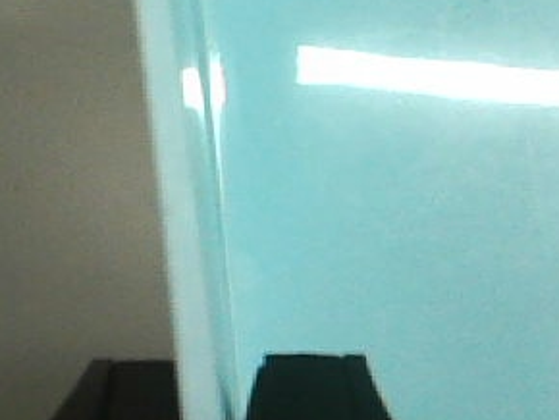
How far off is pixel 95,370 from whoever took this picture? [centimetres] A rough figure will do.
10
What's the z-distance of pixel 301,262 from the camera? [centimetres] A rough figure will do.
20
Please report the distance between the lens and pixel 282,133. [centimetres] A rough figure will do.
21
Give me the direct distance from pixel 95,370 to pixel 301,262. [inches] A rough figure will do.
4
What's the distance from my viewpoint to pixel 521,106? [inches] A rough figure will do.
9
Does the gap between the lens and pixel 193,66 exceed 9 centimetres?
Yes
